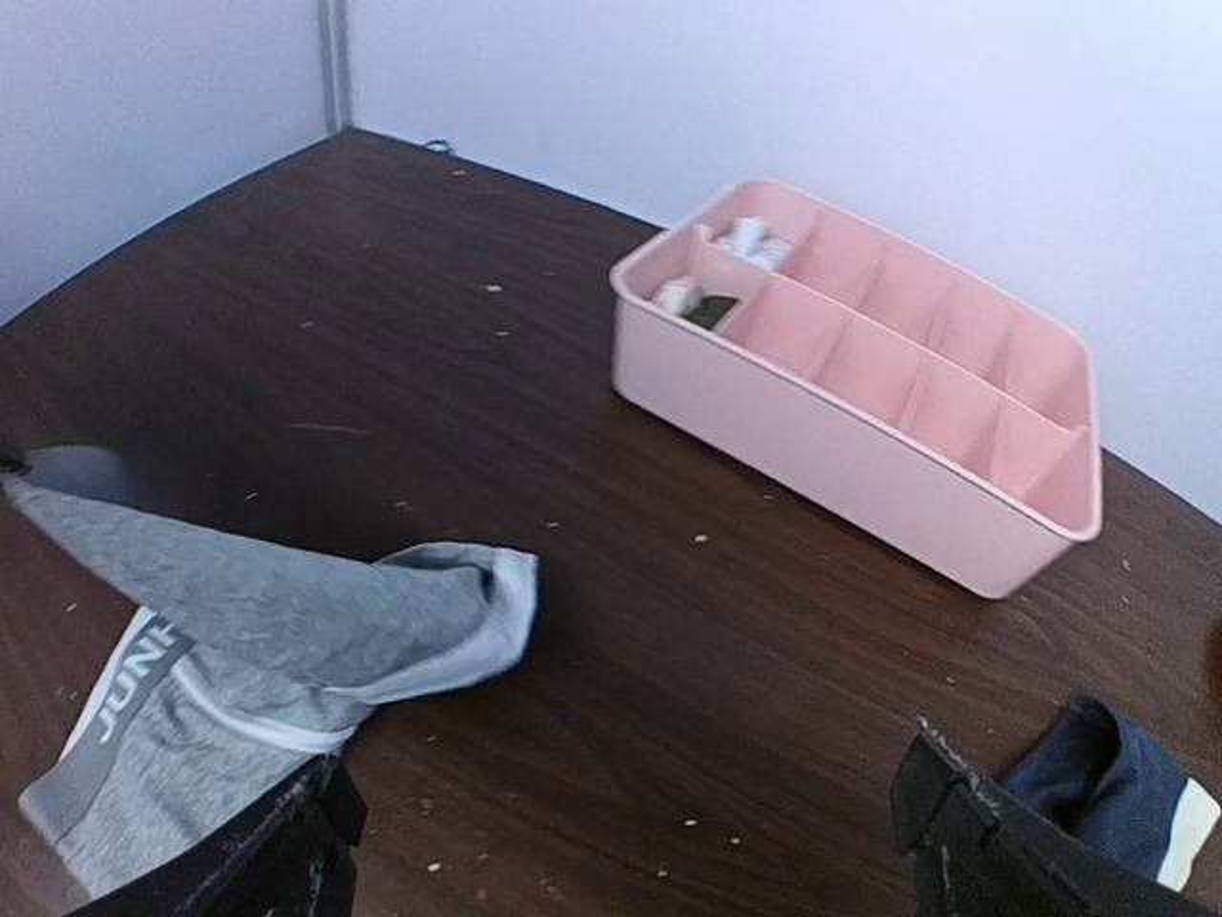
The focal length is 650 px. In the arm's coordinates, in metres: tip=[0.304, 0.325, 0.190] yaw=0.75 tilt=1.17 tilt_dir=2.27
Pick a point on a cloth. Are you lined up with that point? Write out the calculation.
Cloth: at (1100, 778)
Going straight down, the gripper lands at: (575, 890)
Gap right in the image ≈ 0.260 m
Gap up in the image ≈ 0.018 m
Image right, in the arm's axes = (cos(yaw), sin(yaw)) = (cos(0.75), sin(0.75)) = (0.732, 0.682)
Image up, in the arm's axes = (-sin(yaw), cos(yaw)) = (-0.682, 0.732)
Move = gap right × image right + gap up × image up = 0.260 × (0.732, 0.682) + 0.018 × (-0.682, 0.732) = (0.178, 0.190) m
New position = tip + move = (0.304, 0.325) + (0.178, 0.190) = (0.482, 0.515) m
Distance to move = √(0.178² + 0.190²) = 0.260 m
Lined up (within 0.02 m)? 0.260 ≥ 0.02, so no
